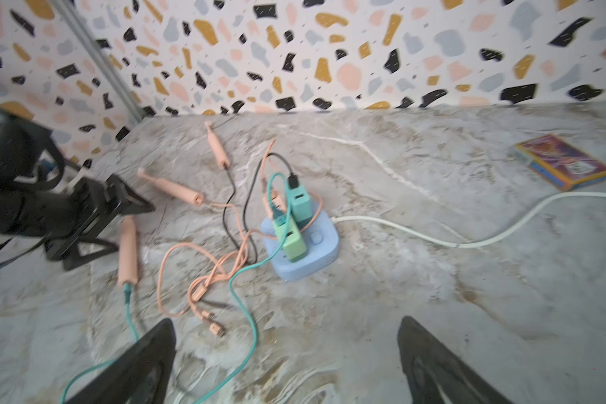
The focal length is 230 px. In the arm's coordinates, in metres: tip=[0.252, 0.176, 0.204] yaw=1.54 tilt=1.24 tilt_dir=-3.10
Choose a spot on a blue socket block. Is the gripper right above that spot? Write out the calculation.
Blue socket block: at (321, 234)
Where the gripper would land: (329, 391)
Error right in the picture ≈ 0.010 m (as if seen from straight overhead; perspective puts the point's pixel left of the landing spot)
Error up in the picture ≈ 0.152 m
Picture right, in the arm's axes = (cos(yaw), sin(yaw)) = (cos(1.54), sin(1.54)) = (0.031, 1.000)
Picture up, in the arm's axes = (-sin(yaw), cos(yaw)) = (-1.000, 0.031)
Move = error right · picture right + error up · picture up = 0.010 · (0.031, 1.000) + 0.152 · (-1.000, 0.031) = (-0.152, 0.015) m
Goal = tip + move = (0.252, 0.176) + (-0.152, 0.015) = (0.100, 0.191) m
Distance to move = √((-0.152)² + 0.015²) = 0.153 m
Lined up (within 0.02 m)? 0.153 ≥ 0.02, so no
